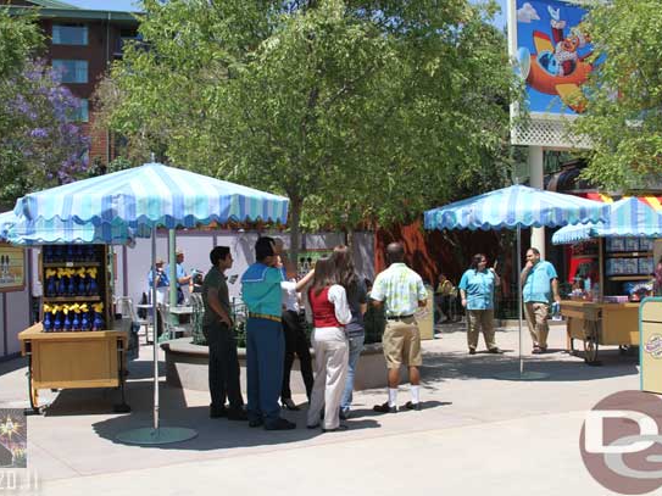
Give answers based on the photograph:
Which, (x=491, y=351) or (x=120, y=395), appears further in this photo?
(x=491, y=351)

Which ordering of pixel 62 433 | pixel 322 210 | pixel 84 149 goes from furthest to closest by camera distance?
pixel 84 149 → pixel 322 210 → pixel 62 433

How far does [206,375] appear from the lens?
1094 centimetres

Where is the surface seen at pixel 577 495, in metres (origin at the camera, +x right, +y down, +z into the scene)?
(1.75, 1.76, 5.97)

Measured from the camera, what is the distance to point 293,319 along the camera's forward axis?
952cm

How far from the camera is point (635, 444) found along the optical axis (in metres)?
7.42

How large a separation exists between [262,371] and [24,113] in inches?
709

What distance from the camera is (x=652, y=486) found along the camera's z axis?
6.19 meters

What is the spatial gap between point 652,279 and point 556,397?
6365 mm

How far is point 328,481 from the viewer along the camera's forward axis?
6.40 m

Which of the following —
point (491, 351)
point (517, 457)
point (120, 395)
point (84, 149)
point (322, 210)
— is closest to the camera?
point (517, 457)

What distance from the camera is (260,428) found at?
28.3 feet

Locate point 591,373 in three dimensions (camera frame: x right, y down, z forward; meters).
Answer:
(3.77, 1.81, 12.12)

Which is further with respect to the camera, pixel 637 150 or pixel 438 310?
pixel 438 310

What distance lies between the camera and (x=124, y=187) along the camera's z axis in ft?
24.8

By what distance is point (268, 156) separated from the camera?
11636 mm

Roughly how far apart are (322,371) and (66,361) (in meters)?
3.03

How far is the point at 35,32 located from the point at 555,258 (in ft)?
49.1

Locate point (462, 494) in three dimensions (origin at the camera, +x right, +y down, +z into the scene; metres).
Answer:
(0.95, 1.77, 6.03)

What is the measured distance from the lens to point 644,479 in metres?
6.38

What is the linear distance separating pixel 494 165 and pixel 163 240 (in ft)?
29.7

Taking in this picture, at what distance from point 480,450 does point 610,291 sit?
8.19 metres

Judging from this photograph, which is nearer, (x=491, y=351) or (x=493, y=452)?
(x=493, y=452)
